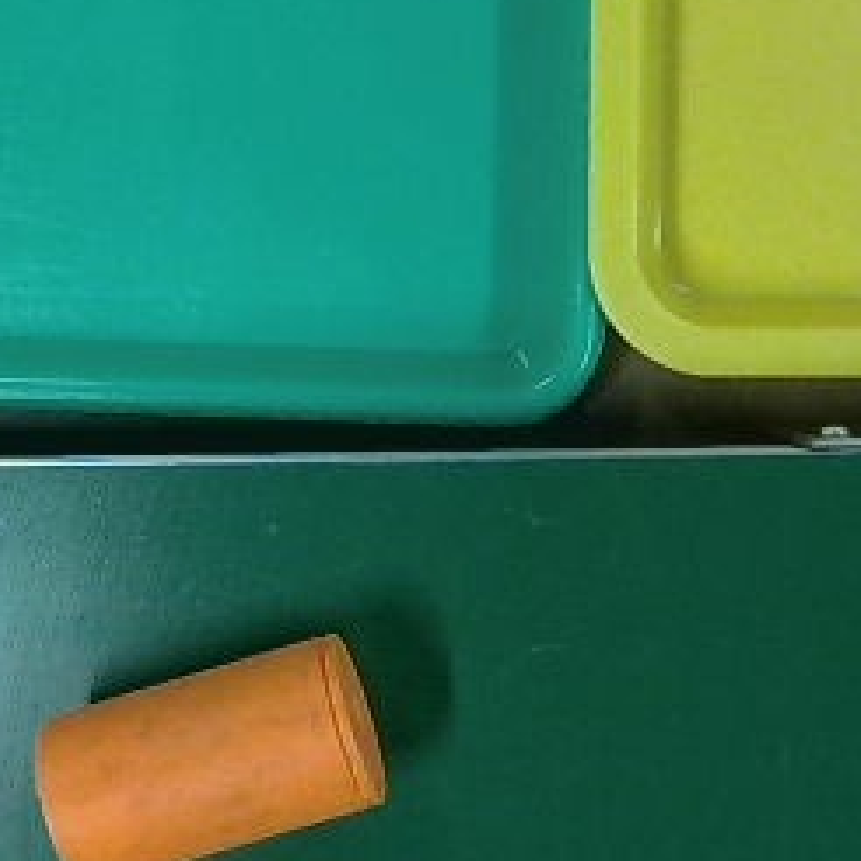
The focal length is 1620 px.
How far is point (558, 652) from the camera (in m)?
0.439
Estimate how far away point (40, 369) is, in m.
0.490
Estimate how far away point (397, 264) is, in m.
0.501
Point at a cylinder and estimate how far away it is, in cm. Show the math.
Position in the image: (260, 747)
Edge pixels: (42, 810), (368, 715)
Size in pixels = √((368 − 42)² + (810 − 715)²) = 340 px
True size ≈ 8.9 cm
Distance = focal length × true size ÷ size in pixels = 1620 × 8.9 ÷ 340 = 42.4 cm
